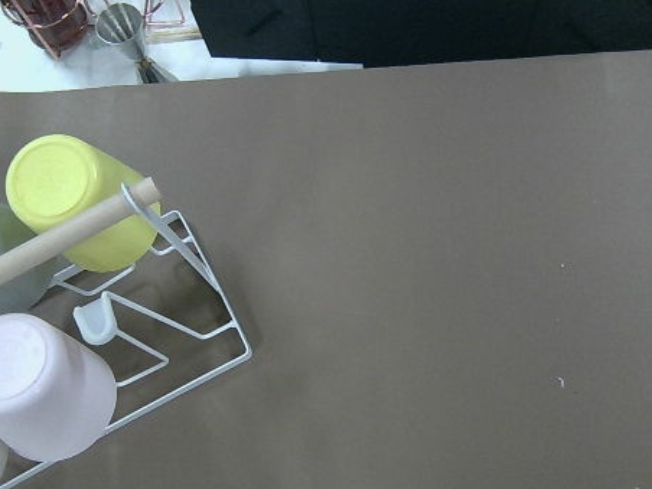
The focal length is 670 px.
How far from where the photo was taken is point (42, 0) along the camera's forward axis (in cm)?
64.7

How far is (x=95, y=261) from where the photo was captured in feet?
1.415

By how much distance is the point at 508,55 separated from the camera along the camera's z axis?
598 millimetres

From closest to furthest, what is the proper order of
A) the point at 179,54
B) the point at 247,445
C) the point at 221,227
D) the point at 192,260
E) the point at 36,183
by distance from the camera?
1. the point at 36,183
2. the point at 192,260
3. the point at 247,445
4. the point at 221,227
5. the point at 179,54

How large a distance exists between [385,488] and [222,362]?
15.0 centimetres

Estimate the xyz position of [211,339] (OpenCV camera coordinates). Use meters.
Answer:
(-0.087, 0.072, 0.505)

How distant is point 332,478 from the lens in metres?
0.467

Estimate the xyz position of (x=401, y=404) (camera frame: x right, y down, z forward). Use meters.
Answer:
(0.055, 0.116, 0.479)

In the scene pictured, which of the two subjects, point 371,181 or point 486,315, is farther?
point 371,181

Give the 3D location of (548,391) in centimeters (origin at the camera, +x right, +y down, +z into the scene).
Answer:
(15.8, 10.5, 47.3)

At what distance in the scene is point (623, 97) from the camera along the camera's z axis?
0.540 metres

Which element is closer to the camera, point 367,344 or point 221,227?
point 367,344

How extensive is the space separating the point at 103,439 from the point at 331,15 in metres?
0.391

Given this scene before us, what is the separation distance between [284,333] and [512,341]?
16.8 centimetres

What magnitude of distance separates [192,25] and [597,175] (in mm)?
428

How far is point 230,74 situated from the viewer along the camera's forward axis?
67.9cm

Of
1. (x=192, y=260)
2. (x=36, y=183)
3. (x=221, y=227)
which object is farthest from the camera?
(x=221, y=227)

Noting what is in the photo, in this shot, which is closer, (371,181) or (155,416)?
(155,416)

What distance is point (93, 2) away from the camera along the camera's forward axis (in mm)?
721

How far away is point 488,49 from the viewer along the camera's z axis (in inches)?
23.46

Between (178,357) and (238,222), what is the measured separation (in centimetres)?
11.5

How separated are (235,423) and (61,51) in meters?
0.455

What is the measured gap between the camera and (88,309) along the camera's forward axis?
0.356 m
